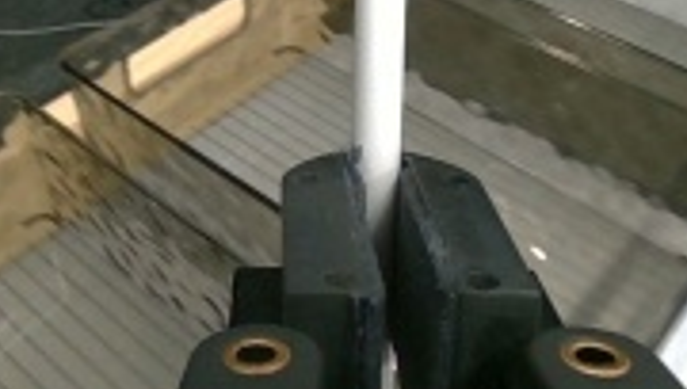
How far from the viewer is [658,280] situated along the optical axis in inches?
14.95

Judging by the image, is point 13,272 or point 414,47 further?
point 414,47

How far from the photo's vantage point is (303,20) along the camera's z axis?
47.1 cm

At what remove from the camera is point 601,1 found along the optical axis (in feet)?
1.733

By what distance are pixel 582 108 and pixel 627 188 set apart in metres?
0.045

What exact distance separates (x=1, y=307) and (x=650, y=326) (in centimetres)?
27.8

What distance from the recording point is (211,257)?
295 mm

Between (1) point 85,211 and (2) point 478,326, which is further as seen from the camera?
(1) point 85,211

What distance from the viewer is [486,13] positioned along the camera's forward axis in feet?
1.310

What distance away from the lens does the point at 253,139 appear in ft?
1.420

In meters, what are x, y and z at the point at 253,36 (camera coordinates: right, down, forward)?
(-0.049, -0.086, 0.447)

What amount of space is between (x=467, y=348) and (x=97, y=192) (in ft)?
0.914

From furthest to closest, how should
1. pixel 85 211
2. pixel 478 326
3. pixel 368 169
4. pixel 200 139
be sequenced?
pixel 200 139, pixel 85 211, pixel 368 169, pixel 478 326

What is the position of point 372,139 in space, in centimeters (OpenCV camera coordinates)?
(0.4, -0.7, 11.0)

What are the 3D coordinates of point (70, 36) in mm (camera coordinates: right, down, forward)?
(-521, -302, 1547)

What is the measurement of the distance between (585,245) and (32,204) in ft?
0.839

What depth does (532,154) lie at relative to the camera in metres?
0.427

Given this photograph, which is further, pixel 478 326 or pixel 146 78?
pixel 146 78

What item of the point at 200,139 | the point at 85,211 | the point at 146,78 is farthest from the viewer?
the point at 200,139

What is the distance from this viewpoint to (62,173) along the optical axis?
352 mm

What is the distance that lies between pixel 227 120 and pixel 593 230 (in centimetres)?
19.4

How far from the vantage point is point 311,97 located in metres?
0.455

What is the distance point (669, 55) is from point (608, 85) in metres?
0.139
